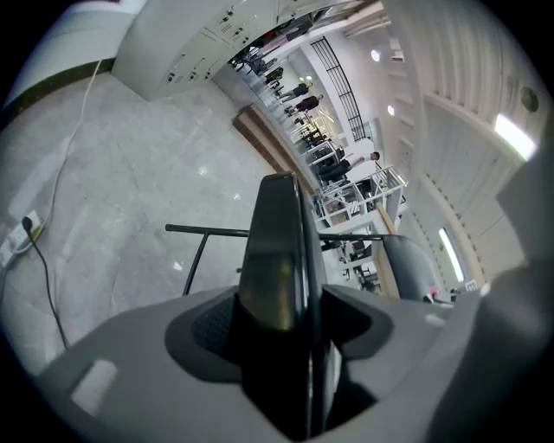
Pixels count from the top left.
Input: How far away from the viewer does pixel [177, 296] sit? Reply in plain English.
Output: I'd estimate 358 mm.
Input: How far away from the viewer does pixel [245, 153] sit? Reply in plain English.
Output: I'd estimate 1110 mm.
Input: How far away from the viewer does pixel [187, 153] sit? Reply in plain English.
Output: I'd estimate 583 mm.
Input: How far away from the viewer does pixel [257, 135] sit? Reply in plain English.
Output: I'd estimate 1272 mm.
Input: How far away from the viewer does pixel [195, 120] sit? Reply in plain English.
Output: I'd estimate 679 mm.
Input: How far away from the viewer does pixel [280, 155] sit? Reply in plain English.
Output: I'd estimate 1691 mm.
Input: Checking: how far is pixel [195, 117] from my camera right now? Reply in plain English.
Output: About 684 mm from the camera.
